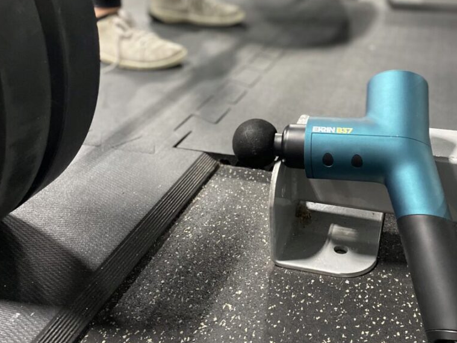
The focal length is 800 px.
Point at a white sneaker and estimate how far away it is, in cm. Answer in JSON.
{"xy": [194, 8], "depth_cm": 224.7}
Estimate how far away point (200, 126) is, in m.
1.643
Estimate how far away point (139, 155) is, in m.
1.547
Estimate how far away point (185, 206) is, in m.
1.436
